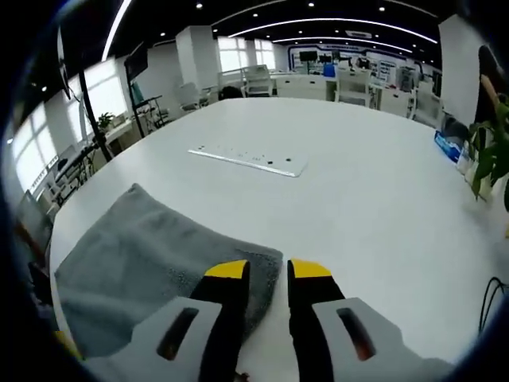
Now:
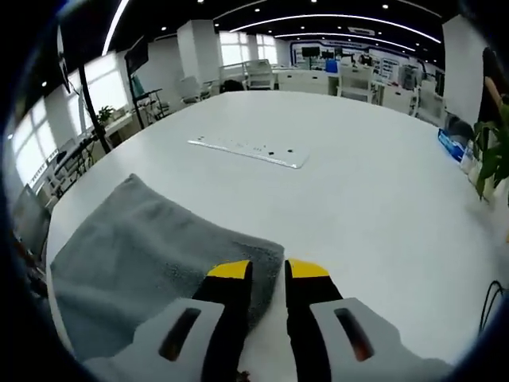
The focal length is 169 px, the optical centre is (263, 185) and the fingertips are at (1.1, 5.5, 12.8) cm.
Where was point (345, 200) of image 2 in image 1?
[341, 207]
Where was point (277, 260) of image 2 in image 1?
[277, 265]
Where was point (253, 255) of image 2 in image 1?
[254, 262]
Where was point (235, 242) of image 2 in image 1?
[237, 249]
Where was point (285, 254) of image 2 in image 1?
[284, 260]
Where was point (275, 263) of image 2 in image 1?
[274, 268]
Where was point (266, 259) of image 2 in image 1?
[266, 265]
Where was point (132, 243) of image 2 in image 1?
[138, 252]
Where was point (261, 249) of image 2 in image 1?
[261, 255]
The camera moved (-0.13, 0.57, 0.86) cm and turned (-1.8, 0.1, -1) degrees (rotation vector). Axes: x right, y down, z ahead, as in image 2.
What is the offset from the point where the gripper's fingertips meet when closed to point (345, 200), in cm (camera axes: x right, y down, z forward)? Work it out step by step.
In image 1: (341, 207)
Lens distortion: small
Without the rotation = (341, 207) rotated by (1.8, -0.1, 1) degrees = (340, 203)
Shift in x = 340 - 345 = -5 px, too small to triangulate
Depth by eye ≈ 19.1 cm
Right of the camera ≈ 10.2 cm
Down from the camera ≈ 1.8 cm
From the fingertips = (right, down, depth) - fingertips = (10.2, 1.8, 19.1) - (1.1, 5.5, 12.8) = (9.1, -3.7, 6.3) cm
Between the fingers? no
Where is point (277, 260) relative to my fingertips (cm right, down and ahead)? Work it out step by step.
In image 1: (277, 265)
Lens distortion: small
Without the rotation = (277, 265) rotated by (1.8, -0.1, 1) degrees = (275, 259)
Shift in x = 275 - 277 = -2 px, too small to triangulate
Depth by eye ≈ 13.5 cm
Right of the camera ≈ 1.3 cm
Down from the camera ≈ 6.5 cm
From the fingertips = (right, down, depth) - fingertips = (1.3, 6.5, 13.5) - (1.1, 5.5, 12.8) = (0.2, 1.0, 0.7) cm
Between the fingers? maybe
